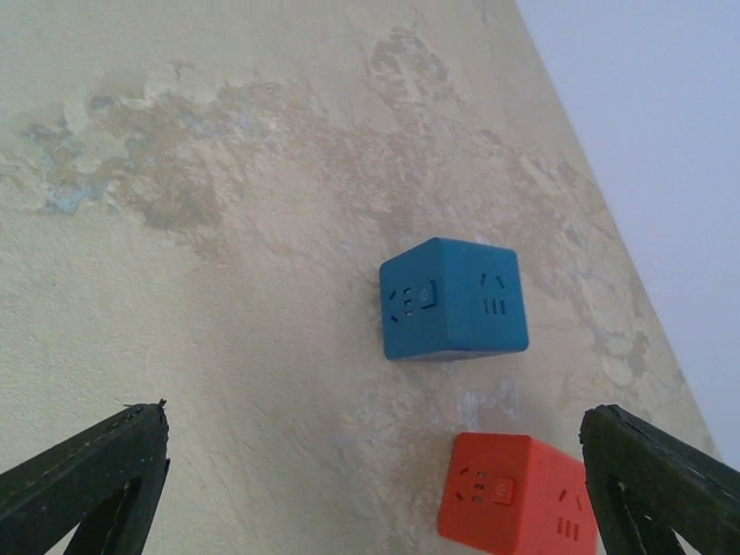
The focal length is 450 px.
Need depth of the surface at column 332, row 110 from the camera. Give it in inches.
11.6 in
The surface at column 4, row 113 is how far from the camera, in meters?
0.198 m
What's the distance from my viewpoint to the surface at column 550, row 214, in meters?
0.390 m
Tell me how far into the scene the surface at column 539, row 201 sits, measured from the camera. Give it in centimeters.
38.6 cm
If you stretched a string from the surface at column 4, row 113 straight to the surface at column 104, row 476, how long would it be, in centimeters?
20.1 cm
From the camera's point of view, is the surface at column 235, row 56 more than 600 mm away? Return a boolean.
false
